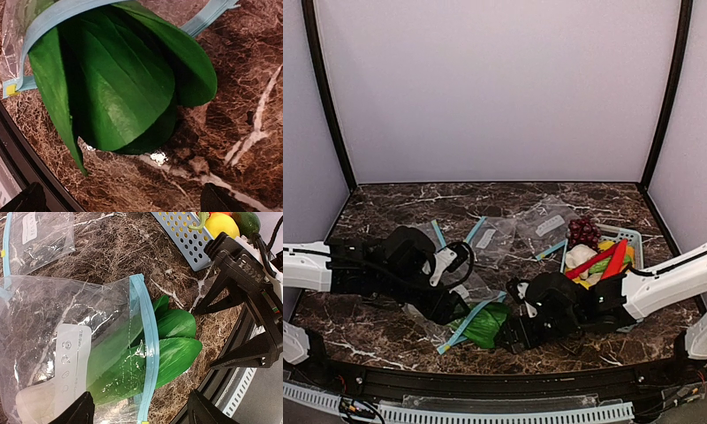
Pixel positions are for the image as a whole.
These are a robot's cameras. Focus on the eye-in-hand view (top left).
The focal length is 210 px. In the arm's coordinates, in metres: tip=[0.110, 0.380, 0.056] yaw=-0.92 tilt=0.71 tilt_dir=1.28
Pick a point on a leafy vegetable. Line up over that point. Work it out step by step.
Leafy vegetable: at (115, 80)
Going straight down, the gripper lands at: (153, 173)
Error right in the picture ≈ 0.008 m, after correcting for the viewing angle (in raw pixels, the point is left of the landing spot)
Error up in the picture ≈ 0.055 m
Picture right, in the arm's axes = (cos(yaw), sin(yaw)) = (cos(-0.92), sin(-0.92)) = (0.606, -0.796)
Picture up, in the arm's axes = (-sin(yaw), cos(yaw)) = (0.796, 0.606)
Move = error right × picture right + error up × picture up = 0.008 × (0.606, -0.796) + 0.055 × (0.796, 0.606) = (0.049, 0.027) m
New position = tip + move = (0.110, 0.380) + (0.049, 0.027) = (0.159, 0.407) m
Length of the move = √(0.049² + 0.027²) = 0.056 m
Already lined up (within 0.02 m)? 0.056 ≥ 0.02, so no
